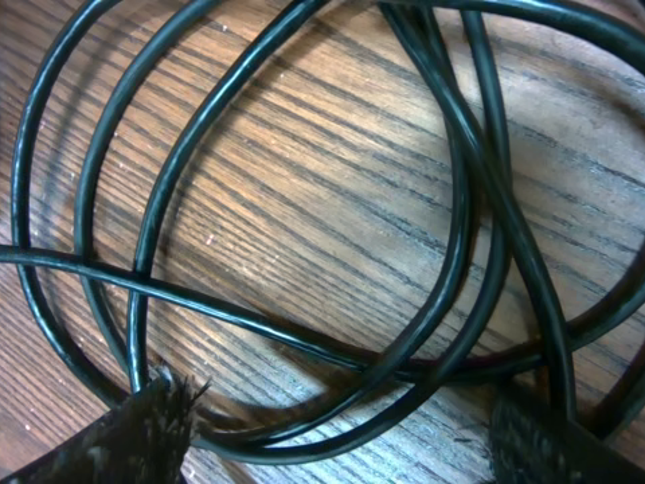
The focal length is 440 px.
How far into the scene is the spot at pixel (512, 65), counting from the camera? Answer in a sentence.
The depth is 8.9 cm.

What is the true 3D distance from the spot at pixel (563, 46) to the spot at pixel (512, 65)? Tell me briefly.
Straight line: 1.0 cm.

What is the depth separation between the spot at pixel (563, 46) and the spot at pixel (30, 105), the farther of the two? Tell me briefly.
Roughly 5.1 cm farther from the camera.

